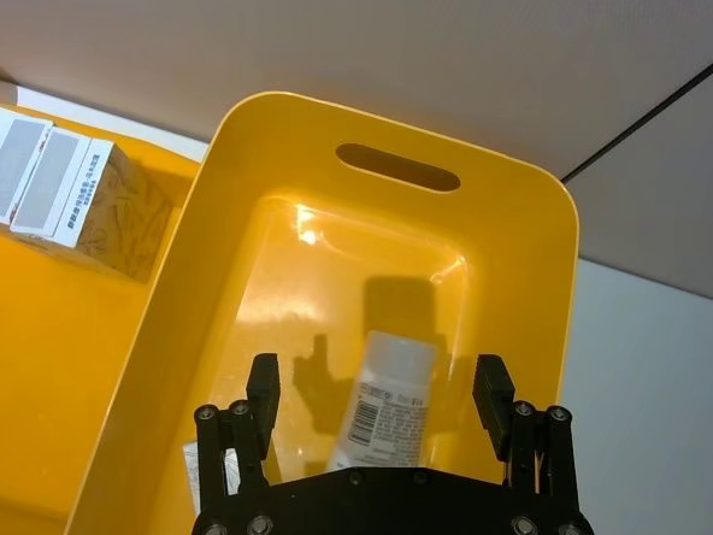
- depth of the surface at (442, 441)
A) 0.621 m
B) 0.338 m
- B)
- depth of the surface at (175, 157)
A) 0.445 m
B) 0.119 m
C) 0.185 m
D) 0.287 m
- D)
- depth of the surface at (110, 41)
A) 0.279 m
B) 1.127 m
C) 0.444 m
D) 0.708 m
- A)
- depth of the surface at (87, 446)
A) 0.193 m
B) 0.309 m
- B)
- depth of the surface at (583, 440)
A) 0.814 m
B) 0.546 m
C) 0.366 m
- C)
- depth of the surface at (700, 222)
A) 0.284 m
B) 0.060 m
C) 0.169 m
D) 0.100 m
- A)
